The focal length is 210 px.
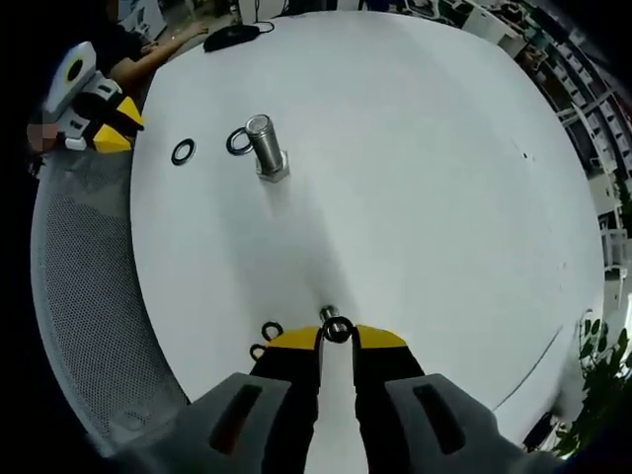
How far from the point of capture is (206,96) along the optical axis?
7.98 inches

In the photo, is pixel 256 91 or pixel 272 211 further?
pixel 256 91

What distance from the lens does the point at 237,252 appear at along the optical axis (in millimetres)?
171

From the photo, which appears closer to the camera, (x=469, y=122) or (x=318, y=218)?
(x=318, y=218)

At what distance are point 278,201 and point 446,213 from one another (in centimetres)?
16.5

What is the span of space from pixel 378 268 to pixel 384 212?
0.165 feet

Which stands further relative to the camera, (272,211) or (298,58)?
(298,58)

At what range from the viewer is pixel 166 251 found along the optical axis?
0.167m

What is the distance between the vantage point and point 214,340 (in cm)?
15.5

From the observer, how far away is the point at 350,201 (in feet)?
0.604

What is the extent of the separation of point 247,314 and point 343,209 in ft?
0.412

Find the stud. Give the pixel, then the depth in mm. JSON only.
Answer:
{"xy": [265, 146], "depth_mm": 139}

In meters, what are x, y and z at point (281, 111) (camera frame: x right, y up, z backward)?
(-0.052, 0.138, -0.199)

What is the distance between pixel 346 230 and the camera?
0.588ft

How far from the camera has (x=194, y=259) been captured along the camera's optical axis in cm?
16.7

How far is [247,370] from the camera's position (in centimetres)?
15.2

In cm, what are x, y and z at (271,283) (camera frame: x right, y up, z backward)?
(-4.9, -4.2, -16.8)

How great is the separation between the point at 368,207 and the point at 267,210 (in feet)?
0.298
